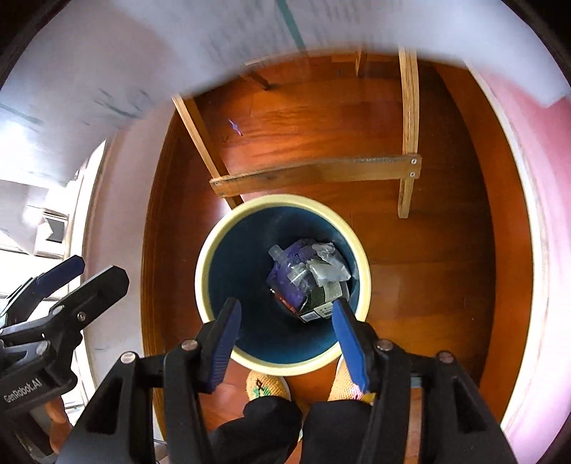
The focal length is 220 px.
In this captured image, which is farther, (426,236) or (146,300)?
(146,300)

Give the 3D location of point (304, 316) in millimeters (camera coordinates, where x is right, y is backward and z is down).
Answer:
(36, -419, 142)

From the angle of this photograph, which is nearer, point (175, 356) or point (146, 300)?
point (175, 356)

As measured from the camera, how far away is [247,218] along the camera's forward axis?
31.6 centimetres

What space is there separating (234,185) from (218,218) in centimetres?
21.8

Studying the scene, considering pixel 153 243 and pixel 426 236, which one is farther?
pixel 153 243

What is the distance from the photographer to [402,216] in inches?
17.23

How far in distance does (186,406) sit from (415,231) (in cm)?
51.2

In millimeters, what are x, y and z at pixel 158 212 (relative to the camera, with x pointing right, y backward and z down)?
(-429, -641, -110)

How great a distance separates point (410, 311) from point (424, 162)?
36.8 centimetres

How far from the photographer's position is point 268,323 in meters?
0.409

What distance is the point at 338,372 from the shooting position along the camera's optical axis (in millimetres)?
430

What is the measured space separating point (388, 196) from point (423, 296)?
0.802 feet

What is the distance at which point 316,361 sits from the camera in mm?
239

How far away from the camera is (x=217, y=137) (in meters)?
0.647

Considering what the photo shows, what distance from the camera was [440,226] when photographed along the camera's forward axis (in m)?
0.417

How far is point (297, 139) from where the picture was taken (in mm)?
564
